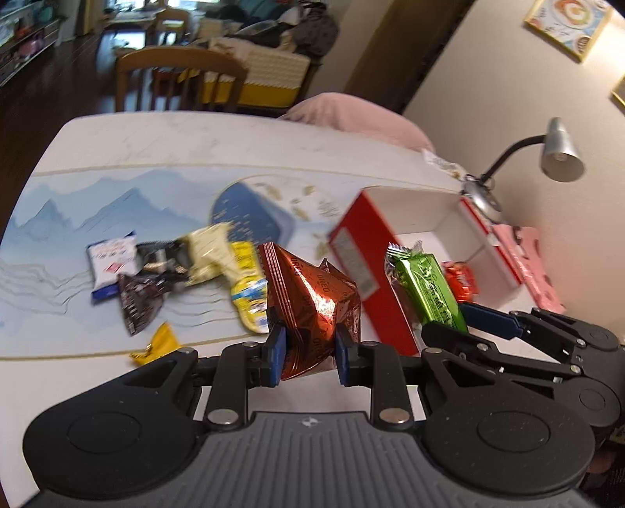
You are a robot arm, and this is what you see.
1. I'd like to know the distance between the cream packet at pixel (206, 250) and the crinkled copper-brown Oreo packet at pixel (312, 296). Use cm.
19.1
2. Figure out whether the green bar at pixel (425, 281) or the red box at pixel (359, 257) is nearer the camera.
green bar
3. the depth at the dark brown packet at pixel (136, 296)? Use cm.
24.3
4. In this picture, how far from the camera is the desk lamp at pixel (547, 156)? Use cm.
51.9
5. Find the distance between the cream packet at pixel (206, 250) and the camera. Use cm.
29.9
6. Need depth of the yellow wrapper at pixel (160, 344) from the camera. Use cm.
24.1
7. How far back from the lens is the spot at pixel (500, 63)? Use cm.
77.9
8. How much more remote from the camera is the spot at pixel (494, 116) than the crinkled copper-brown Oreo packet at pixel (312, 296)? Use cm.
72.6
